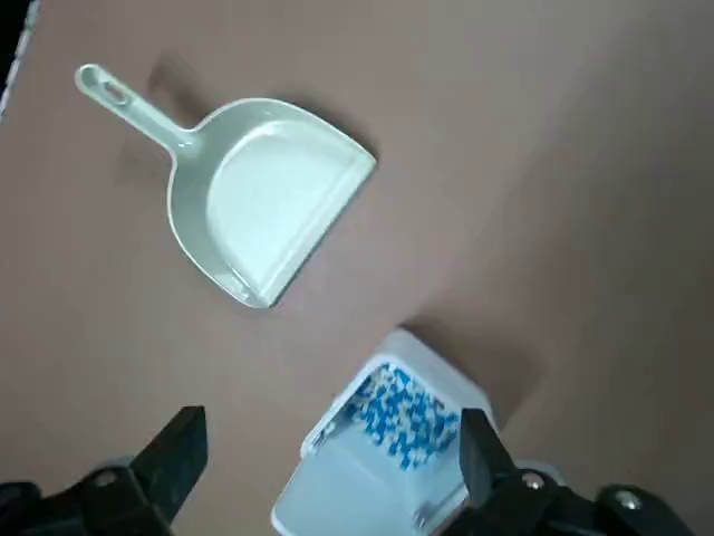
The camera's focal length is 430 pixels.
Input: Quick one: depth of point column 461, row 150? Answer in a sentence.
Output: It's roughly 18.8 inches from the lens.
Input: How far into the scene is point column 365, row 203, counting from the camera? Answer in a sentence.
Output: It's about 19.9 inches away.
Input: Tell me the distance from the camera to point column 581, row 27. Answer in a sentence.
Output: The depth is 17.2 inches.
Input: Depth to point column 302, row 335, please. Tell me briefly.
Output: 21.4 inches from the camera.
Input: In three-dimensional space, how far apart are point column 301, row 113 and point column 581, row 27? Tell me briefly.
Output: 12.0 inches
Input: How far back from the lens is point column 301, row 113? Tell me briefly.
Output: Roughly 19.2 inches.
